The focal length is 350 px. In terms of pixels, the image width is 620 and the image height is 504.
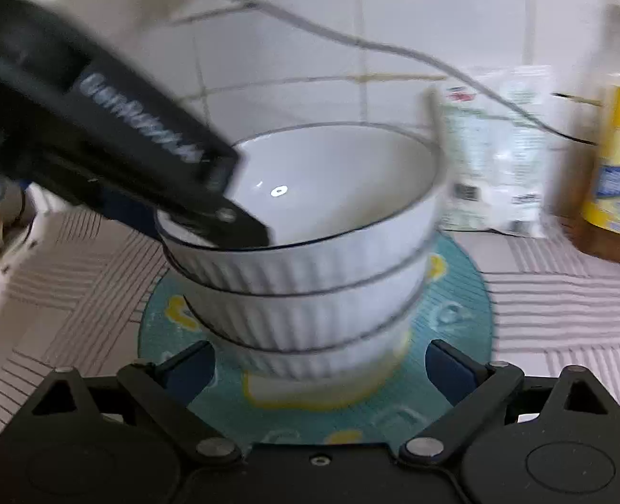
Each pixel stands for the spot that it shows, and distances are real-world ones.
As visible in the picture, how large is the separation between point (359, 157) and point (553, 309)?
7.71 inches

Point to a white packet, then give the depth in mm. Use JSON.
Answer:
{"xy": [496, 150], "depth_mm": 251}

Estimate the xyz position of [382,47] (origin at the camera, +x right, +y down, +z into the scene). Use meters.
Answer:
(0.061, -0.176, 0.265)

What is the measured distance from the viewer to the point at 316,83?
11.66 inches

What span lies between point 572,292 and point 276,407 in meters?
0.252

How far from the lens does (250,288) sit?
0.112 m

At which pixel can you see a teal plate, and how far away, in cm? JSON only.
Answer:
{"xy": [463, 312], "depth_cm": 19.1}

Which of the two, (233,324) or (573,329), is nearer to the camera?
(233,324)

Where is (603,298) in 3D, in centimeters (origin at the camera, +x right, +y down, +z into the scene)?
(25.2, 3.8, 22.7)

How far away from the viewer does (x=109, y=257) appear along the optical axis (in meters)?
0.333

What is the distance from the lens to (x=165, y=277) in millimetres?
221

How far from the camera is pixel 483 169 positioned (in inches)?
10.23

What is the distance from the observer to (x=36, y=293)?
301 mm

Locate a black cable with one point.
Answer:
[372, 45]

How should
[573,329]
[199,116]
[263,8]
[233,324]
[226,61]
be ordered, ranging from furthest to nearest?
[199,116], [226,61], [263,8], [573,329], [233,324]

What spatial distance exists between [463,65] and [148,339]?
1.053 ft

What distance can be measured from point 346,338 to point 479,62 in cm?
27.1

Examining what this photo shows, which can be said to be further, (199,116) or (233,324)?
(199,116)

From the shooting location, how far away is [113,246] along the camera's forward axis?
34.9cm

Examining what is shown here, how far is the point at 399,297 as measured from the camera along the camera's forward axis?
13.1 cm
